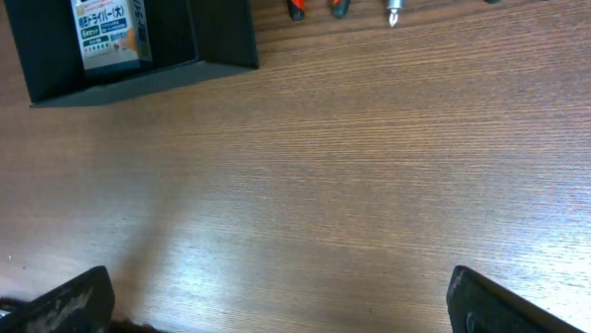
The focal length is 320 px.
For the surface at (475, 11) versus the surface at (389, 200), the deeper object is the surface at (389, 200).
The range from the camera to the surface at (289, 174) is 29.6 centimetres.
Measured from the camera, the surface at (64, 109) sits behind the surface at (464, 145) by 14.4 centimetres.
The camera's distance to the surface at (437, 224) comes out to 25.9 centimetres.
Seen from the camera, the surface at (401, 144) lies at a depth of 25.7 centimetres.
